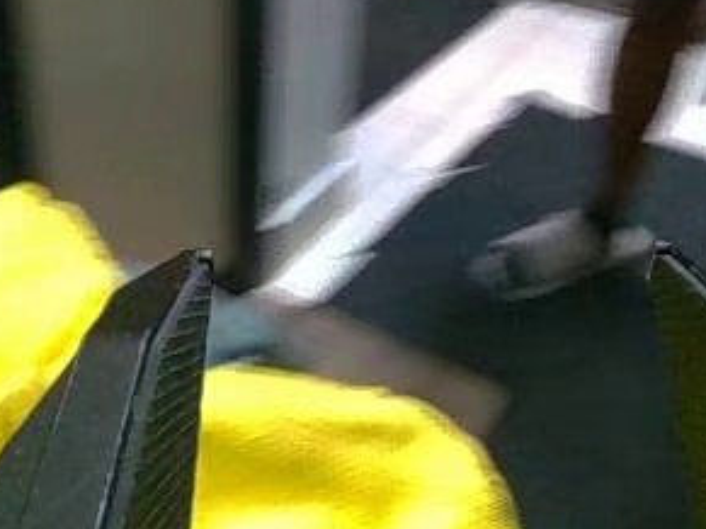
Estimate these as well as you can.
(1) Answer this for the image: the spot at (243, 229) closer to the camera than the spot at (81, 384)? (yes/no)
Solution: no
(2) The spot at (406, 421) or the spot at (486, 379): which one is farther away from the camera? Reply in plain English.
Solution: Probably the spot at (486, 379).
(3) How far does the spot at (306, 1) lie from the point of view of this shot? A rough figure will do. Reply in plain English.
Solution: That's 1.12 meters.
(4) At what distance from the camera does the spot at (268, 163) appear? A rough figure will do. Reply in plain English.
Solution: About 1.18 meters from the camera.
(5) How much distance separates the camera from the spot at (486, 268)? A rough figure will do. Reply in plain English.
Solution: Its depth is about 1.30 meters.
